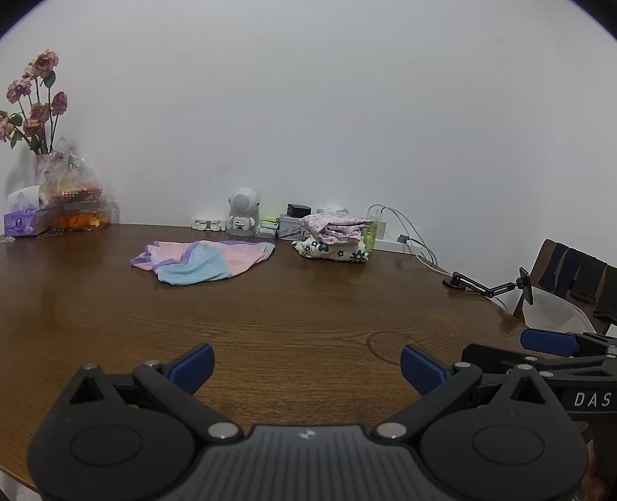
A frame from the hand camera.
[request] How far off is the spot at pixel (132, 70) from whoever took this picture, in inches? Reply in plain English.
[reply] Seen from the camera, the spot at pixel (132, 70) lies at a depth of 23.5 inches.
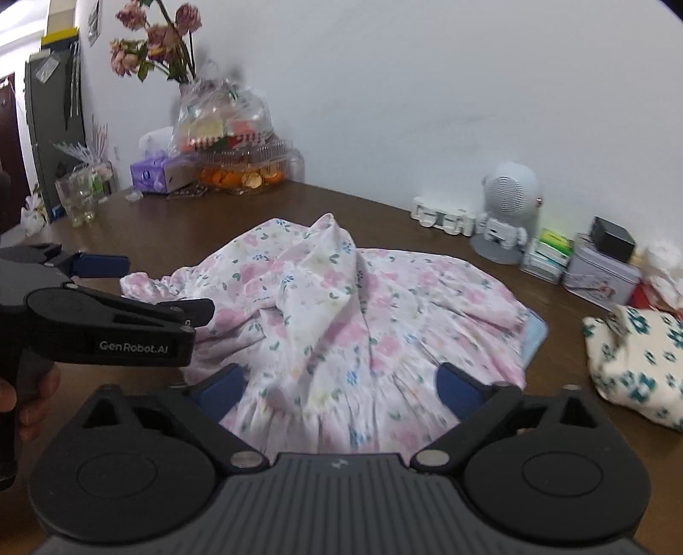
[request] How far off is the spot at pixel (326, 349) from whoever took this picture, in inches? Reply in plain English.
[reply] Seen from the camera, the spot at pixel (326, 349) lies at a depth of 8.3 inches.
